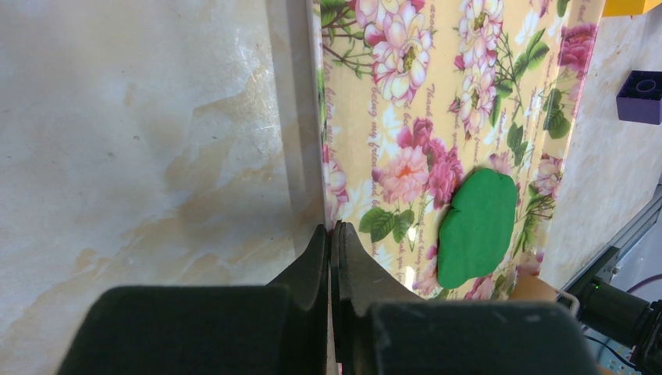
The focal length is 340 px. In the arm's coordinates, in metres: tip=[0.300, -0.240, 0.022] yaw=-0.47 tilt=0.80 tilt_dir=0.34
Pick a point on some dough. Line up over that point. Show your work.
Dough: at (478, 226)
Spot straight below the gripper: (329, 226)
Offset right in the picture ≈ 0.110 m
Offset up in the picture ≈ -0.026 m
Picture right, in the arm's axes = (cos(yaw), sin(yaw)) = (cos(-0.47), sin(-0.47)) = (0.892, -0.453)
Picture up, in the arm's axes = (-sin(yaw), cos(yaw)) = (0.453, 0.892)
Move = offset right * picture right + offset up * picture up = 0.110 * (0.892, -0.453) + (-0.026) * (0.453, 0.892) = (0.086, -0.073) m
Goal = tip + move = (0.300, -0.240) + (0.086, -0.073) = (0.386, -0.313) m
Length of the move = sqrt(0.086^2 + (-0.073)^2) = 0.113 m
Lined up already (within 0.02 m)? 0.113 >= 0.02, so no
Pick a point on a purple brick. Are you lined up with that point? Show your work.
Purple brick: at (640, 96)
Spot straight below the gripper: (329, 226)
Offset right in the picture ≈ 0.337 m
Offset up in the picture ≈ 0.048 m
Picture right, in the arm's axes = (cos(yaw), sin(yaw)) = (cos(-0.47), sin(-0.47)) = (0.892, -0.453)
Picture up, in the arm's axes = (-sin(yaw), cos(yaw)) = (0.453, 0.892)
Move = offset right * picture right + offset up * picture up = 0.337 * (0.892, -0.453) + 0.048 * (0.453, 0.892) = (0.322, -0.110) m
Goal = tip + move = (0.300, -0.240) + (0.322, -0.110) = (0.622, -0.350) m
Length of the move = sqrt(0.322^2 + (-0.110)^2) = 0.340 m
Lined up (within 0.02 m)? 0.340 >= 0.02, so no
